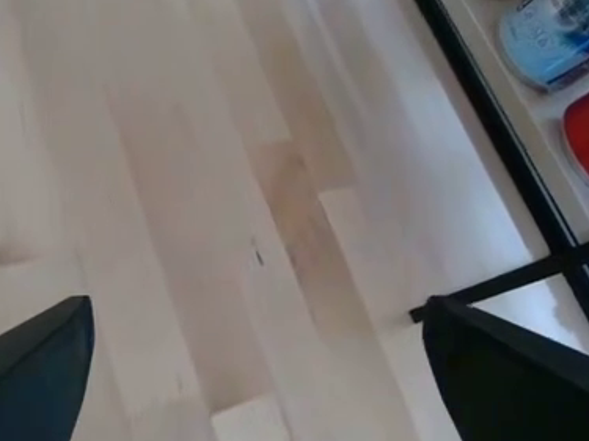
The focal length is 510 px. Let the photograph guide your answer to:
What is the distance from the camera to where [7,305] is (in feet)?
0.84

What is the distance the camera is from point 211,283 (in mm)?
326

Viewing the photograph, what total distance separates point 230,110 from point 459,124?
0.25m

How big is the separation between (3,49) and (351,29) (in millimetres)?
321

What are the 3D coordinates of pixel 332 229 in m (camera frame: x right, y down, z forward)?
(0.027, 0.007, 0.396)

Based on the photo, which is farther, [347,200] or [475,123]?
[475,123]

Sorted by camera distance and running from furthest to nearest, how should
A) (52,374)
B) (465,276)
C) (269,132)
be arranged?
1. (465,276)
2. (269,132)
3. (52,374)

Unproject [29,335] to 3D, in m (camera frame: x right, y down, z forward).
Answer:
(-0.043, 0.018, 0.077)

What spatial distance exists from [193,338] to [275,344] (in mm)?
56

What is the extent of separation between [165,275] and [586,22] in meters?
0.27

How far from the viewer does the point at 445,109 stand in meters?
0.53

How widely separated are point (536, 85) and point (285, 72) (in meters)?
0.20

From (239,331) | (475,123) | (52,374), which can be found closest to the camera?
(52,374)

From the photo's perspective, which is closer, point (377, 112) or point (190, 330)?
point (190, 330)

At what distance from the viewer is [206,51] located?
1.332ft

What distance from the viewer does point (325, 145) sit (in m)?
0.43

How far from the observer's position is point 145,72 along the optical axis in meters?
0.37

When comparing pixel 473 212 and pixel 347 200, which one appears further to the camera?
pixel 473 212

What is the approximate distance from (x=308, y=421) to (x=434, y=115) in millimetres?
327

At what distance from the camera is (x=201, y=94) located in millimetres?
385

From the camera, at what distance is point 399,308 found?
1.308 feet

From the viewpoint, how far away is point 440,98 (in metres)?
0.54

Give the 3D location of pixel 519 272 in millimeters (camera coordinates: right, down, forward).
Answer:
(133, 32, 328)
